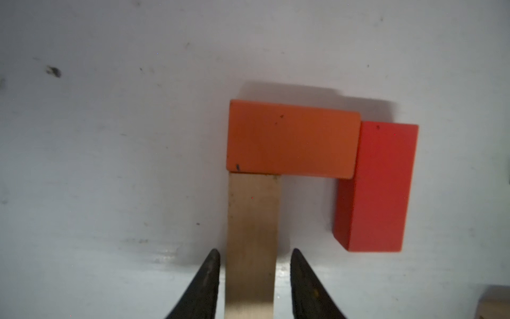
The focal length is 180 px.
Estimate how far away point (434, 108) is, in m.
0.10
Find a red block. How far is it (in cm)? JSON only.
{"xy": [375, 187], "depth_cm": 8.5}
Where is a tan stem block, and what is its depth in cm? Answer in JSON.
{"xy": [253, 235], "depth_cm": 8.4}
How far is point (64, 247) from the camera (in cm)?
9.2
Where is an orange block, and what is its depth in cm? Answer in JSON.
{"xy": [292, 139], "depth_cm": 8.0}
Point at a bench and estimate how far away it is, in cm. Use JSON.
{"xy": [110, 166], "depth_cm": 8.9}
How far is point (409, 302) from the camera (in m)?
0.11
